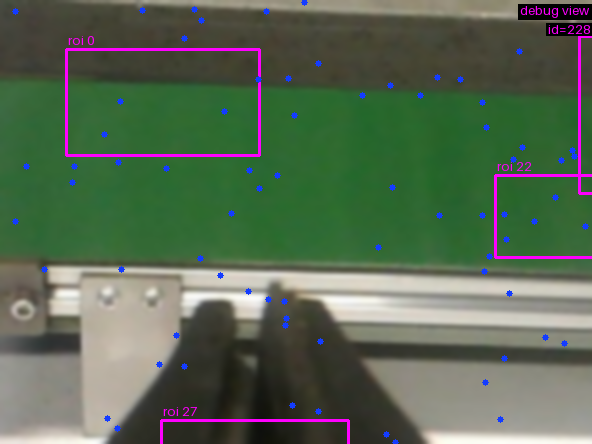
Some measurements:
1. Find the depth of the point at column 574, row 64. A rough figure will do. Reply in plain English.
Somewhere near 512 millimeters.
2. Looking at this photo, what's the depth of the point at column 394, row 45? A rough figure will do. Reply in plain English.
It's 504 millimeters away.
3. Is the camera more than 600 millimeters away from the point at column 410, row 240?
nope
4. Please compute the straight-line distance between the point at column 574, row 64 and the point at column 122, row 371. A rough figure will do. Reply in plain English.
I'd say 294 millimeters.
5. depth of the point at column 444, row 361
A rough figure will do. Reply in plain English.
Approximately 411 millimeters.
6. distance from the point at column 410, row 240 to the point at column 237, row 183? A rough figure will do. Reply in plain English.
My estimate is 72 millimeters.
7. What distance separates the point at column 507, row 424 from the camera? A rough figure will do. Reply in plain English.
383 millimeters from the camera.
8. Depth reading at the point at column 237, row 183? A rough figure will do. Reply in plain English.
382 millimeters or so.
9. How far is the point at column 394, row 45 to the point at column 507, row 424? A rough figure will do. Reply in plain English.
Estimated: 207 millimeters.
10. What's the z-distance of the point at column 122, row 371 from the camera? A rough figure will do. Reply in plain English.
The point at column 122, row 371 sits about 347 millimeters away.
